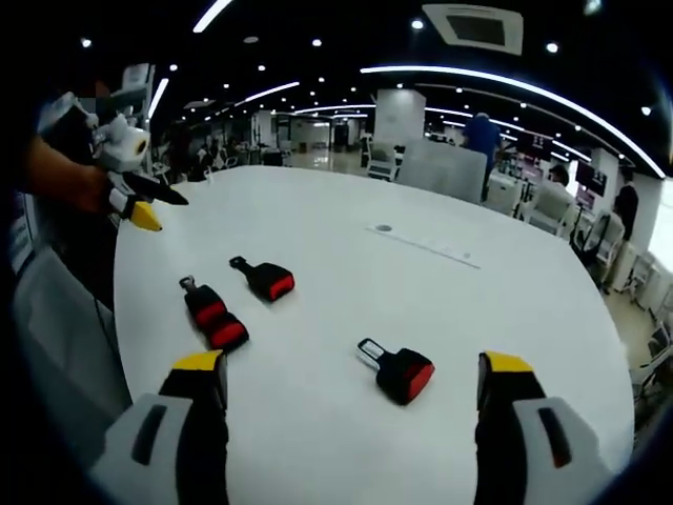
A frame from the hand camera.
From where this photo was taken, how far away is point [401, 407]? 180 mm
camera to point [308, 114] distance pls 5587 mm
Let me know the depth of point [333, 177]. 1126 mm
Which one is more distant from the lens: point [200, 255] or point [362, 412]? point [200, 255]
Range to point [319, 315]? 291 mm
